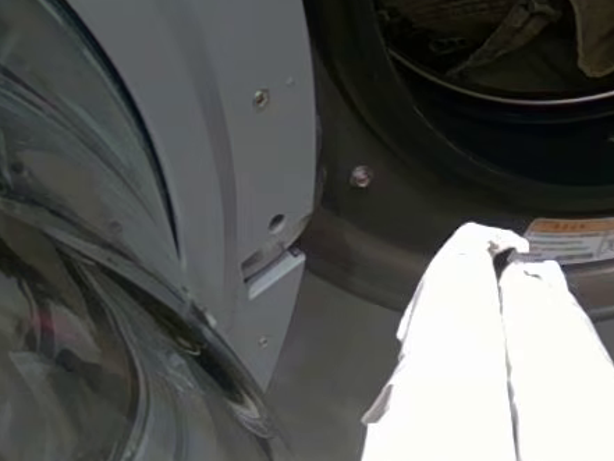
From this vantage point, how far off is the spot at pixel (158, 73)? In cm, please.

26.9 cm

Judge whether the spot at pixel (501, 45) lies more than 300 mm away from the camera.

yes

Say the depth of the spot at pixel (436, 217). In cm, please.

50.0 cm

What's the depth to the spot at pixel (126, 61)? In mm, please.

260 mm

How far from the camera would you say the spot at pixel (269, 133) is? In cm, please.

32.3 cm

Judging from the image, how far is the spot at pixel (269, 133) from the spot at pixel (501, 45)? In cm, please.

34.7 cm

